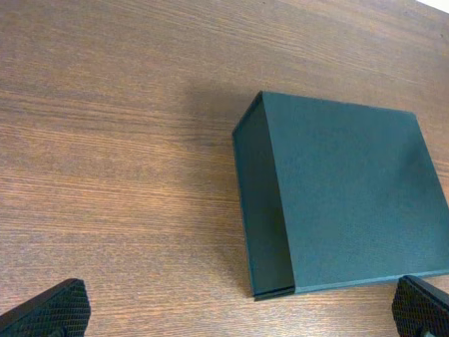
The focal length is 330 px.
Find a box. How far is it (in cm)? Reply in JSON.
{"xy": [349, 225], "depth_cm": 28.1}
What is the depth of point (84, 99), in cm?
32.1
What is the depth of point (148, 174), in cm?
31.7
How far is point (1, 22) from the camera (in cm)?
31.9
